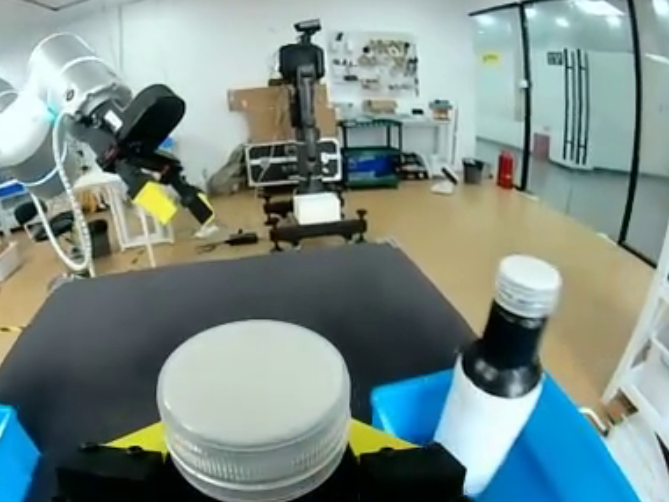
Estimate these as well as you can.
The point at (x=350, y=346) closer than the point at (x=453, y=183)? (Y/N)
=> Y
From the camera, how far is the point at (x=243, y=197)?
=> 3.77 m
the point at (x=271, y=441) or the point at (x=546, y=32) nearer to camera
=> the point at (x=271, y=441)
